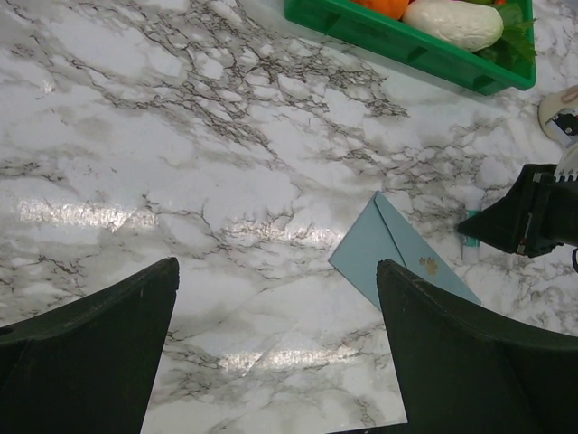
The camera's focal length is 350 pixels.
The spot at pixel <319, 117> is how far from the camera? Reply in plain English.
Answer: Somewhere near 40cm.
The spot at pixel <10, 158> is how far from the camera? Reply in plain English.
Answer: Somewhere near 28cm.
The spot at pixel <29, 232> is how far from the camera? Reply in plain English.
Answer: Somewhere near 28cm.
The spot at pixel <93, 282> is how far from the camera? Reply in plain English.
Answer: Somewhere near 29cm.
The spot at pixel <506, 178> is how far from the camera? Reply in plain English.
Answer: Somewhere near 53cm.
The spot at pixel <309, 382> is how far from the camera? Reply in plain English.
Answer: Somewhere near 36cm.
